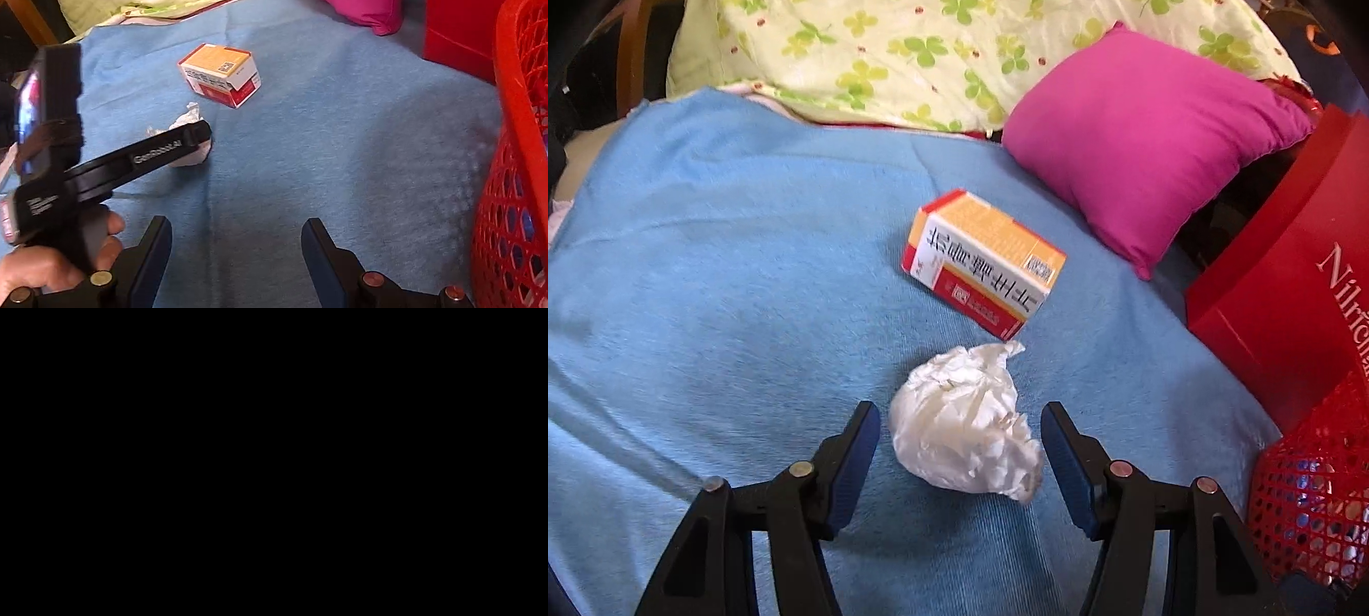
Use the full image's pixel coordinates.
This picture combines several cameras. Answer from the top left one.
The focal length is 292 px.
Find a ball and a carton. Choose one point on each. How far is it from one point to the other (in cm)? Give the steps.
Ball: pixel (189, 114), depth: about 28.1 cm
Carton: pixel (222, 81), depth: about 29.7 cm
Difference in the image plane: about 4.8 cm
Depth difference = 29.7 - 28.1 = 1.6 cm
Distance = sqrt(difference in the image plane^2 + depth difference^2) = sqrt(4.8^2 + 1.6^2) = 5.1 cm
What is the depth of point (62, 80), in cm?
14.7
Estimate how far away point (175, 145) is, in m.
0.180
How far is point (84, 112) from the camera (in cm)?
50.3
